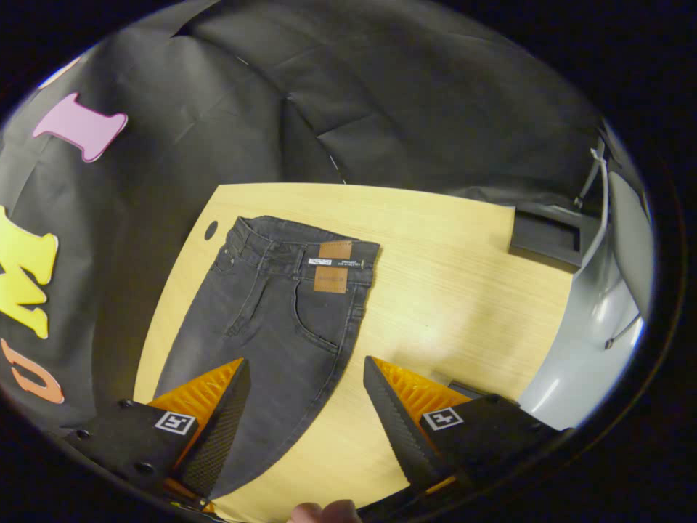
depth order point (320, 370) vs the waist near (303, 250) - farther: waist near (303, 250)
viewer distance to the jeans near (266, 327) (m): 0.268
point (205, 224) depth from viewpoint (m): 0.494
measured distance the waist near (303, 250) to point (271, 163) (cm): 52.7
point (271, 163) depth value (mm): 648
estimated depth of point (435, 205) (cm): 24.1
